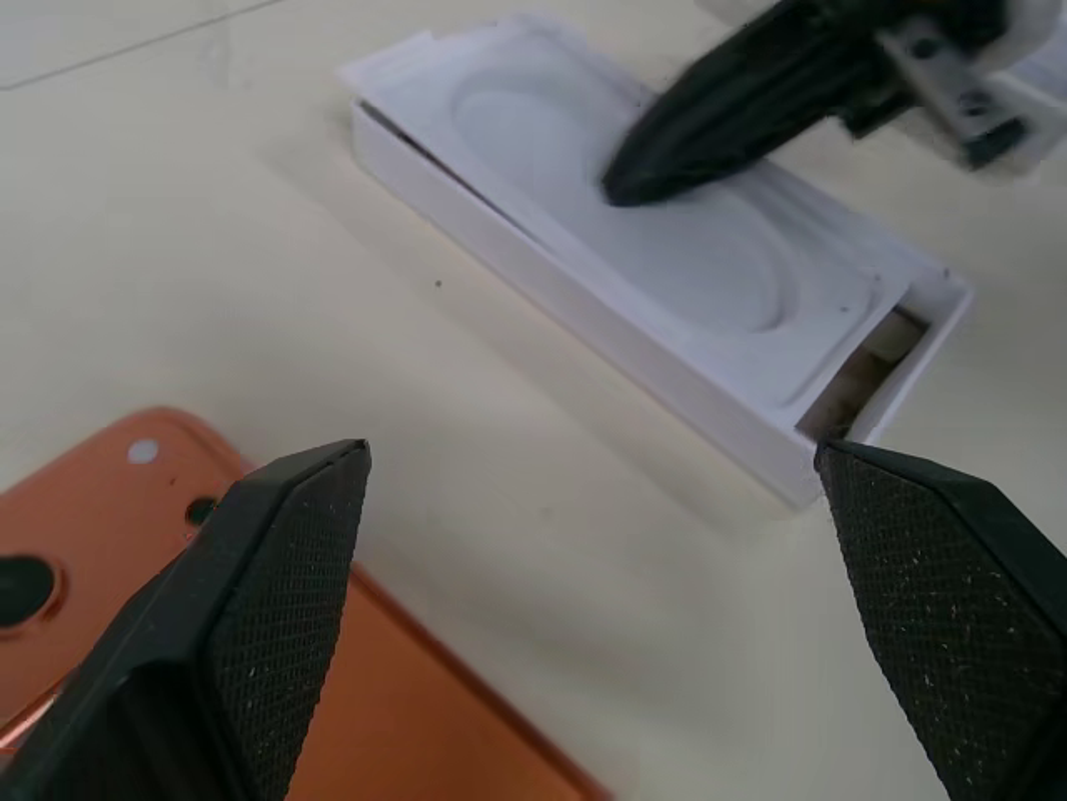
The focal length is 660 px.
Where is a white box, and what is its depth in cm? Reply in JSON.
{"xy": [701, 392], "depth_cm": 17.5}
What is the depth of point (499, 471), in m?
0.166
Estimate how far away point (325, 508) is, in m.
0.084
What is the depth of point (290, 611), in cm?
7.1
